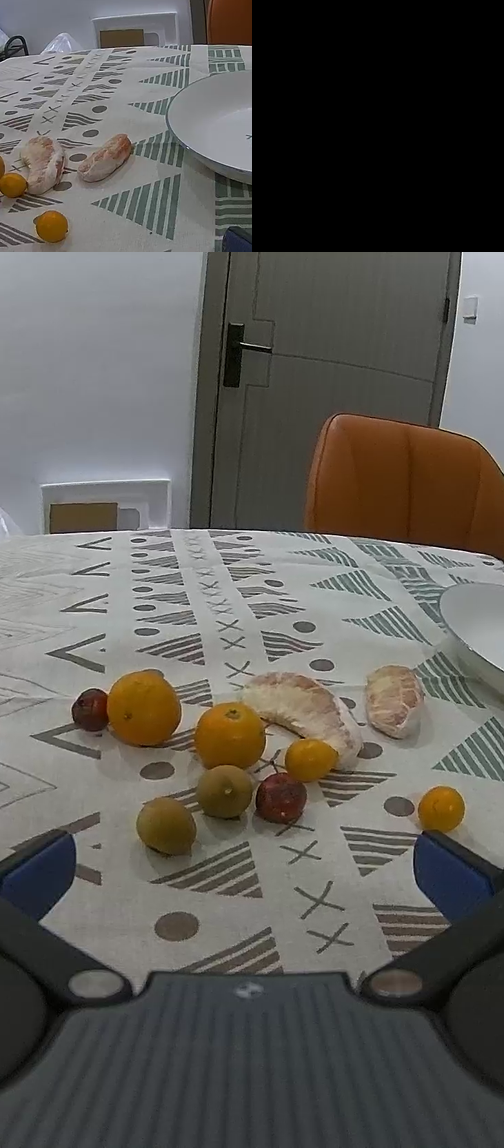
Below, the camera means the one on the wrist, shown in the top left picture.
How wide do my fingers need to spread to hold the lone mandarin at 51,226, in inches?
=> 1.0 inches
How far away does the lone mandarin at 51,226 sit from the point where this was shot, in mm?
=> 262 millimeters
